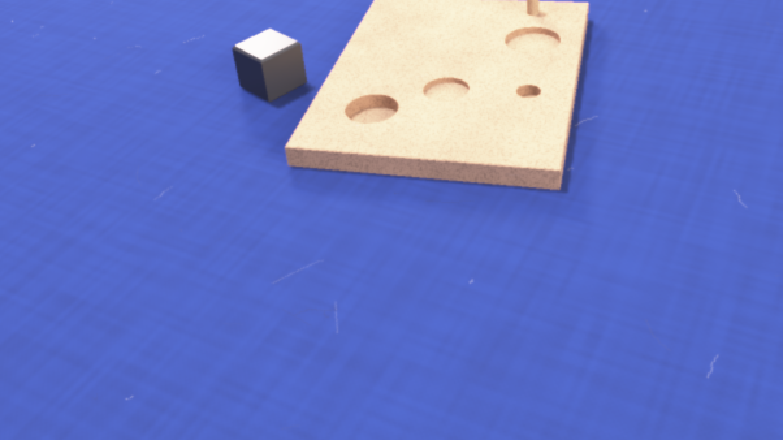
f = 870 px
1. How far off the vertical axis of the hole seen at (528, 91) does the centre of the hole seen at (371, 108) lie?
about 82 millimetres
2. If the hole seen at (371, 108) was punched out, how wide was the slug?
about 28 millimetres
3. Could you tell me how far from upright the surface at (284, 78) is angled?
about 0°
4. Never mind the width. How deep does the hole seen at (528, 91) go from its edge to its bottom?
about 6 millimetres
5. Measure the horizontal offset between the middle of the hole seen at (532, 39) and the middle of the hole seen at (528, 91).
about 56 millimetres
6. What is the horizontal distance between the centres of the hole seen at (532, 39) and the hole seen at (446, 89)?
about 70 millimetres
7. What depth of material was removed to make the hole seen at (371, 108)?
about 8 millimetres
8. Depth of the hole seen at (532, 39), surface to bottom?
about 4 millimetres
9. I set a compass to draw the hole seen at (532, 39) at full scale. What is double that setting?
about 32 millimetres
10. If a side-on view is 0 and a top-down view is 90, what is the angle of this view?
about 40°
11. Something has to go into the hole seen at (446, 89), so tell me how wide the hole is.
about 25 millimetres
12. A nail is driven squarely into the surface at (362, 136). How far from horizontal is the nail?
about 90°
